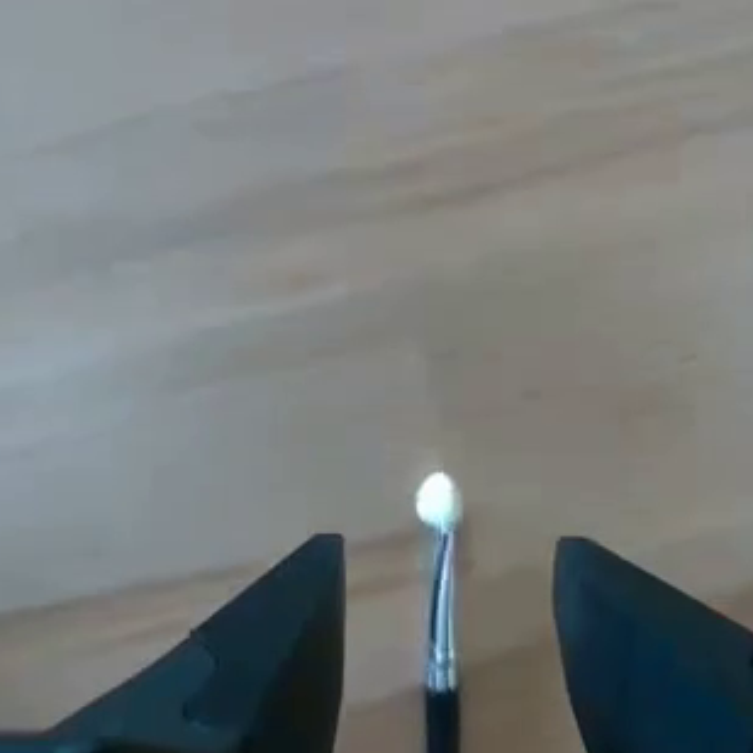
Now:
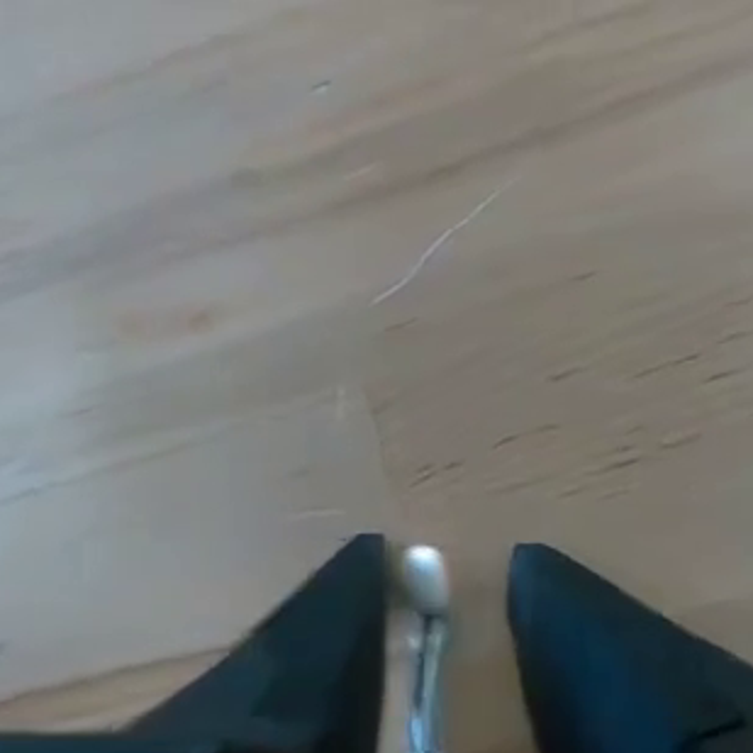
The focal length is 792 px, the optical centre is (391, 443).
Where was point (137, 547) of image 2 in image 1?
[220, 467]
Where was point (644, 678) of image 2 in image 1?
on the gripper
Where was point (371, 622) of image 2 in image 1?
on the gripper
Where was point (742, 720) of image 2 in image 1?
on the gripper
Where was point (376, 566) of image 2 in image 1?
on the gripper
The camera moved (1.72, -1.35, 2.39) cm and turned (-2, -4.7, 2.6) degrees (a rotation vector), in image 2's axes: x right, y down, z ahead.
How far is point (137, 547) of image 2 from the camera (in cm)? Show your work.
Match in image 1: (220, 467)
Lens distortion: small
With the camera's turn undone = (220, 467) rotated by (2, 4.7, -2.6) degrees = (288, 445)
Shift in x = 288 - 137 = 151 px
Pixels from centre = 288 - 391 = -103 px
Depth = (focal length × move right - pixels from centre × move ahead) / shift = (792 × 1.72 - (-103) × 2.39) / 151 = (1362.24 - (-246.17)) / 151 = 1608.41 / 151 = 10.7 cm
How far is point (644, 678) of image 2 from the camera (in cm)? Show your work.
Match in image 1: it moves with the camera, so can't triangulate
Depth by eye ≈ 6.7 cm
